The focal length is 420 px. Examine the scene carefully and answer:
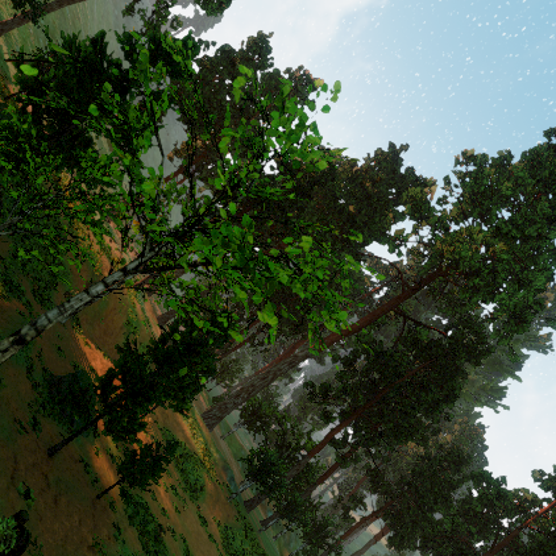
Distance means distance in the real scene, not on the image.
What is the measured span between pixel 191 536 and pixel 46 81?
2451 centimetres

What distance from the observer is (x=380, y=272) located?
71.0 metres

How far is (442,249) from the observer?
41147 millimetres

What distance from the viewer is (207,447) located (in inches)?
1465

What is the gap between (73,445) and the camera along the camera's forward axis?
16984 millimetres

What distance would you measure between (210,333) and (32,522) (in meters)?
13.4

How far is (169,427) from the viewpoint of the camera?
3255cm

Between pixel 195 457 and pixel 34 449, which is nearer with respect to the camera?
pixel 34 449

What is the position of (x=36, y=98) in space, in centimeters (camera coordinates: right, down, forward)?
(-772, -572, 1278)

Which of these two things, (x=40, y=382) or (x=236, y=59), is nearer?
(x=40, y=382)

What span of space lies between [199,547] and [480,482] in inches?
1537

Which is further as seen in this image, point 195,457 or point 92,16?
point 92,16

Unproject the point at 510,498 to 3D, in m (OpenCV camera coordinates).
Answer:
(24.60, 23.62, 47.51)

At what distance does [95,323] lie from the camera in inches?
1191

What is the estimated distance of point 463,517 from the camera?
2112 inches

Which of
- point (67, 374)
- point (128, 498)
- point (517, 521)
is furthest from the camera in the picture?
point (517, 521)

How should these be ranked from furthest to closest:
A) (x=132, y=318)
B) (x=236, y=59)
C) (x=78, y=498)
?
1. (x=236, y=59)
2. (x=132, y=318)
3. (x=78, y=498)

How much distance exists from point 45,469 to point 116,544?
418cm

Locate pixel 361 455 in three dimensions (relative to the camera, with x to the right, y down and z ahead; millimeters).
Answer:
(13184, 28629, 69572)

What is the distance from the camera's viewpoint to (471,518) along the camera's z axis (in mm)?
52009

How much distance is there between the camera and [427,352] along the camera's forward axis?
45195mm

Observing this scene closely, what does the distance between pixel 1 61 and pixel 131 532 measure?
3464 cm

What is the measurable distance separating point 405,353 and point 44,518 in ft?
136
